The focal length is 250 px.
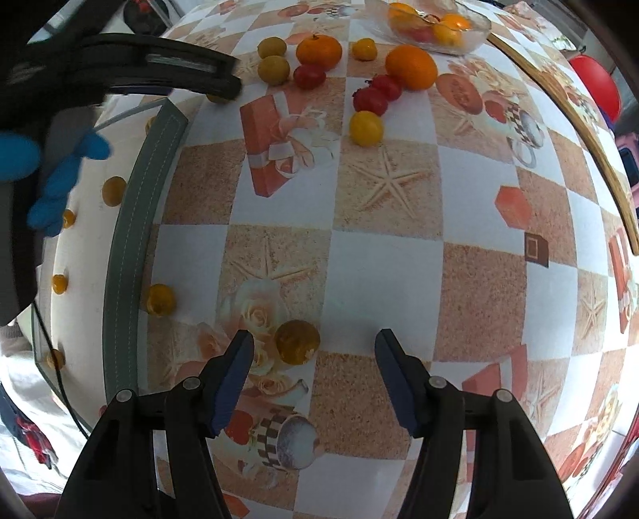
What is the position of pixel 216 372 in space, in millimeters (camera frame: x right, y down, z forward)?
(-35, 36, 79)

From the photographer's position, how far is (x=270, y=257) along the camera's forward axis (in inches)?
5.47

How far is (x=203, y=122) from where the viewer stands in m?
0.164

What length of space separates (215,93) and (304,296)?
145mm

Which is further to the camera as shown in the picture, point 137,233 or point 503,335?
point 137,233

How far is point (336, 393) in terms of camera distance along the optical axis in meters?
0.124

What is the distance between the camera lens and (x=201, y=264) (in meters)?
0.146

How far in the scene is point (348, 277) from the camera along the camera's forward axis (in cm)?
13.0

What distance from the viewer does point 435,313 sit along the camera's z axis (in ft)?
0.393

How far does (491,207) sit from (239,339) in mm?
161

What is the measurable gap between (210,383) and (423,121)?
0.623 ft

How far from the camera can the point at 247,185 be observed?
147mm

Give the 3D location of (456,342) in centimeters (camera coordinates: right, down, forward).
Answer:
(7.9, 3.9, 11.6)

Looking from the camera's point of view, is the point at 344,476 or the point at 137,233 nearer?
the point at 344,476

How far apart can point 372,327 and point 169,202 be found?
0.165m

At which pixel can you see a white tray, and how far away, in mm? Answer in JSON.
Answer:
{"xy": [127, 223], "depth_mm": 131}

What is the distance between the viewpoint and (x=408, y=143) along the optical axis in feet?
0.437

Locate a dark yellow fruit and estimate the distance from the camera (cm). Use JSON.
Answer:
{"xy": [297, 342], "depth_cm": 11.3}
